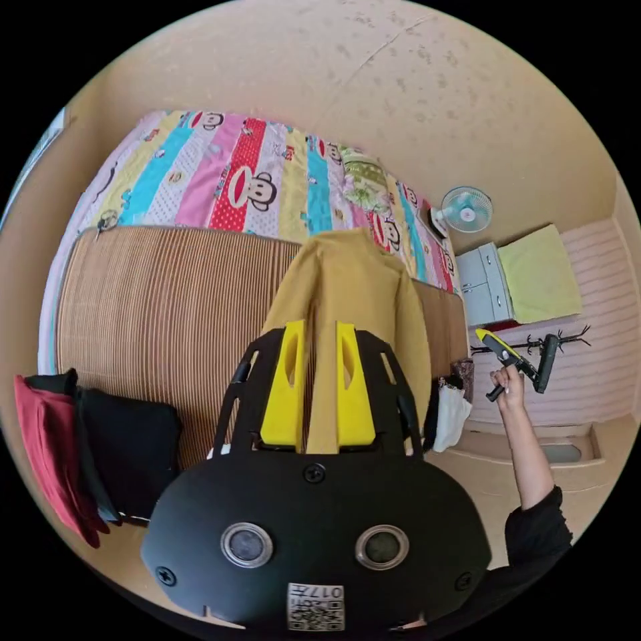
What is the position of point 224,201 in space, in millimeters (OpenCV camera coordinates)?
(-292, -363, 427)

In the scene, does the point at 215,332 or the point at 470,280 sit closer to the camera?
the point at 215,332

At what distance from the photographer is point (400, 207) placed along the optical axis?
86.3 centimetres

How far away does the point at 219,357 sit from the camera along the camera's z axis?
1.269ft

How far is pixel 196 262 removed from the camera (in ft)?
1.25

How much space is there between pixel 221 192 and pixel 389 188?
0.88 m

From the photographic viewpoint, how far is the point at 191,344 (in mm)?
360

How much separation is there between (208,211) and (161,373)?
0.43 m

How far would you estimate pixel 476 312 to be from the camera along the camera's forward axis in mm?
1564

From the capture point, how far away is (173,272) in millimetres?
352

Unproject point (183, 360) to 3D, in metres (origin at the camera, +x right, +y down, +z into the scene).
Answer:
(-0.315, 0.075, 0.348)

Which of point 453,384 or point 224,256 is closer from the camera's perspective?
point 224,256

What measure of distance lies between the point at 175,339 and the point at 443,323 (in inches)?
44.15

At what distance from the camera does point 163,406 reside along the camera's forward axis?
0.862 ft

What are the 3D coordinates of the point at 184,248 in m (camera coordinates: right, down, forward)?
(-0.350, -0.198, 0.368)

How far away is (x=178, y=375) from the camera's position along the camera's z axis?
0.34 meters

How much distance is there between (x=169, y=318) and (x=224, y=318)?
0.13 meters

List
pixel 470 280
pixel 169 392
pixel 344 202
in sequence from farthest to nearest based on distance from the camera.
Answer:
pixel 470 280 > pixel 344 202 > pixel 169 392

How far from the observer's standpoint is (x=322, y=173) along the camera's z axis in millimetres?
626

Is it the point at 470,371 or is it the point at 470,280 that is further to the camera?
the point at 470,280

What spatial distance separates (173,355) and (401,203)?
3.983ft

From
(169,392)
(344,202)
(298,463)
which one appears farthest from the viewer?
(344,202)

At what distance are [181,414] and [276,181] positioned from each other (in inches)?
29.13
